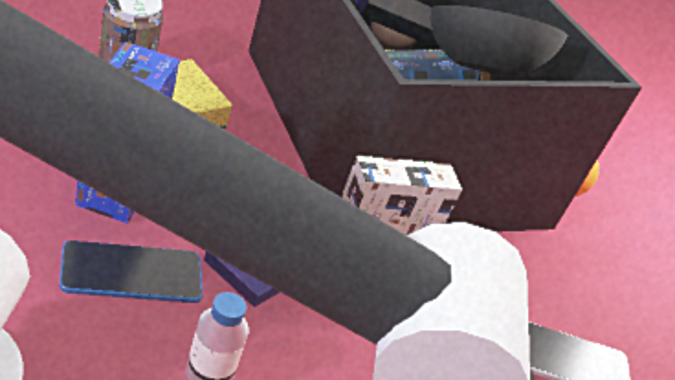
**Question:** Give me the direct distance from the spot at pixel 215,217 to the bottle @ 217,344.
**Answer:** Just about 26.2 centimeters.

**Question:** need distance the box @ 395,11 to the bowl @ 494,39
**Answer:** About 16.3 centimeters.

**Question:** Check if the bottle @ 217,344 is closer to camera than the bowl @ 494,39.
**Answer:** yes

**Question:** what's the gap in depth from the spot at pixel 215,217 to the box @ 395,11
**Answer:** 58.9 centimeters.

